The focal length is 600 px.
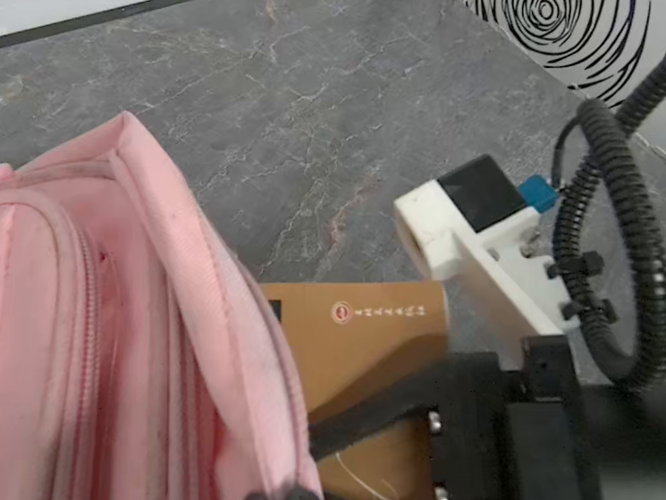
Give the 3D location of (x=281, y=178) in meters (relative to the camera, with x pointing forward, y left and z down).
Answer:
(0.481, 0.044, -0.056)

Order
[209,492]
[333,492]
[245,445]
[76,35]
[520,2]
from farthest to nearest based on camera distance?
[520,2] → [76,35] → [333,492] → [209,492] → [245,445]

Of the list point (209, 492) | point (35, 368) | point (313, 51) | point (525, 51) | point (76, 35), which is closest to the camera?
point (209, 492)

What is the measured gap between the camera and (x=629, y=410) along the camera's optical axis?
0.646ft

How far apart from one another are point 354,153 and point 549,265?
303 millimetres

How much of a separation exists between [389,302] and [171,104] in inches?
13.20

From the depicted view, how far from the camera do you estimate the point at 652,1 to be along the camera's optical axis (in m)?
0.610

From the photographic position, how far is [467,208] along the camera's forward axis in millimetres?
238

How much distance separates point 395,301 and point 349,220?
24.1 cm

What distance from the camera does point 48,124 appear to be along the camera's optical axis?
45.6 centimetres

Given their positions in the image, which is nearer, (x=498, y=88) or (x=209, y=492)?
(x=209, y=492)

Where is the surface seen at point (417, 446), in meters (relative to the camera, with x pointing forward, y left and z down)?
(0.219, -0.028, 0.062)

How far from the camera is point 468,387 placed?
0.204m

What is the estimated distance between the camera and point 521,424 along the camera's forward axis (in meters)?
0.181

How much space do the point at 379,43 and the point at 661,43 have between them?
0.934 feet

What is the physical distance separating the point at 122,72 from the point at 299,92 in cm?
16.0

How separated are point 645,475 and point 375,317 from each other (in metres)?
0.094

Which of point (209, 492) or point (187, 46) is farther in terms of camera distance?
point (187, 46)

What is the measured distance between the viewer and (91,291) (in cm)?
15.2

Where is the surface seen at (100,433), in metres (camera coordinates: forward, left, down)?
(0.135, 0.053, 0.038)

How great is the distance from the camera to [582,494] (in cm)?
17.2

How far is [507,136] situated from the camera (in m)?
0.575
